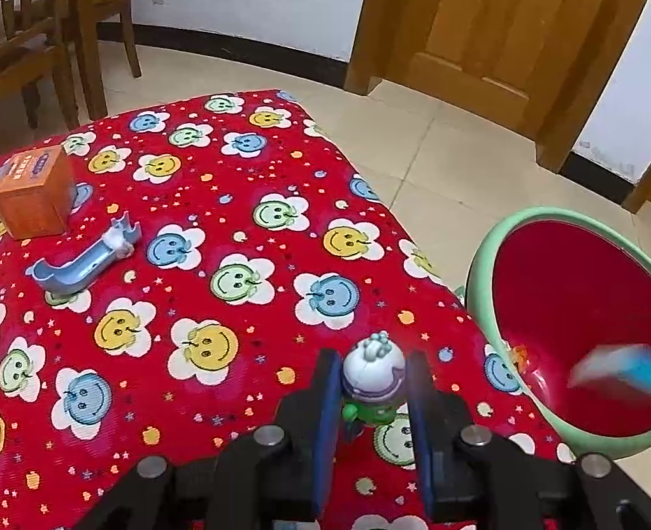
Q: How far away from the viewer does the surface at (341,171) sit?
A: 29.1 cm.
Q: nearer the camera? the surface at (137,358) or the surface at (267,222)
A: The surface at (137,358).
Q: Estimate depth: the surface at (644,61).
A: 91.1 cm.
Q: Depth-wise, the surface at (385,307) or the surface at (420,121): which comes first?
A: The surface at (385,307).
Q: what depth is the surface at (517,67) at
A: 136.4 cm.
